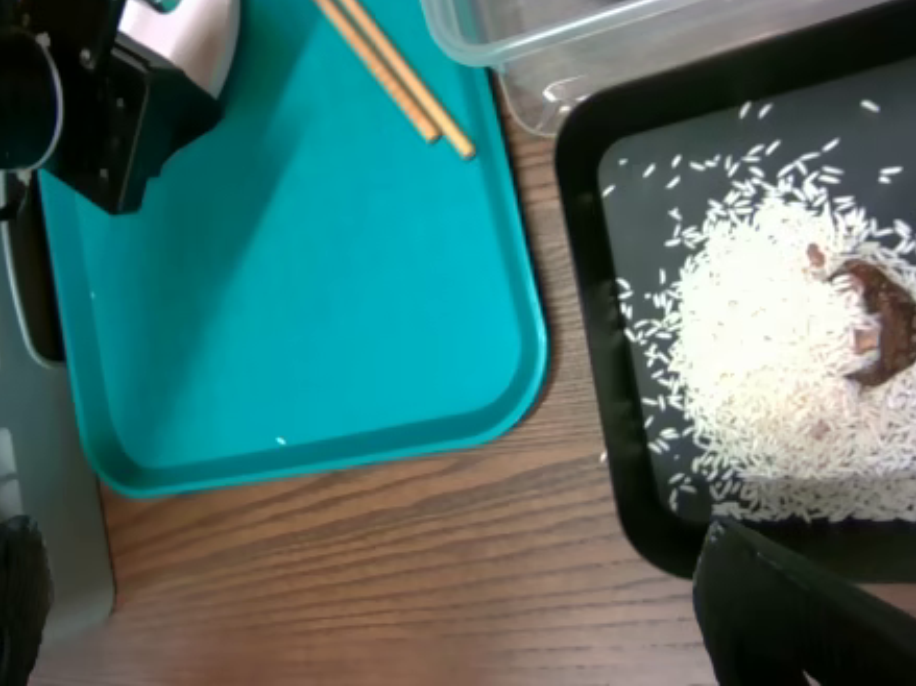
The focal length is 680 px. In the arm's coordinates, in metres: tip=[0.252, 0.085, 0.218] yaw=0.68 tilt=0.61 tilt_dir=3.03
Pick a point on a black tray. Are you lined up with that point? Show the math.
Black tray: pixel (879, 551)
Going straight down, the gripper lands at: (596, 388)
Gap right in the picture: about 0.100 m
Gap up in the picture: about -0.054 m
Picture right, in the arm's axes = (cos(yaw), sin(yaw)) = (cos(0.68), sin(0.68)) = (0.778, 0.629)
Picture up, in the arm's axes = (-sin(yaw), cos(yaw)) = (-0.629, 0.778)
Move = gap right * picture right + gap up * picture up = 0.100 * (0.778, 0.629) + (-0.054) * (-0.629, 0.778) = (0.112, 0.021) m
New position = tip + move = (0.252, 0.085) + (0.112, 0.021) = (0.364, 0.106) m
Length of the move = sqrt(0.112^2 + 0.021^2) = 0.114 m
Lined up (within 0.02 m)? 0.114 >= 0.02, so no
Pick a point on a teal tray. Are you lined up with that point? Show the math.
Teal tray: pixel (303, 324)
Going straight down, the gripper lands at: (596, 388)
Gap right in the picture: about -0.155 m
Gap up in the picture: about 0.025 m
Picture right, in the arm's axes = (cos(yaw), sin(yaw)) = (cos(0.68), sin(0.68)) = (0.778, 0.629)
Picture up, in the arm's axes = (-sin(yaw), cos(yaw)) = (-0.629, 0.778)
Move = gap right * picture right + gap up * picture up = -0.155 * (0.778, 0.629) + 0.025 * (-0.629, 0.778) = (-0.136, -0.078) m
New position = tip + move = (0.252, 0.085) + (-0.136, -0.078) = (0.116, 0.007) m
Length of the move = sqrt((-0.136)^2 + (-0.078)^2) = 0.157 m
Lined up (within 0.02 m)? 0.157 >= 0.02, so no
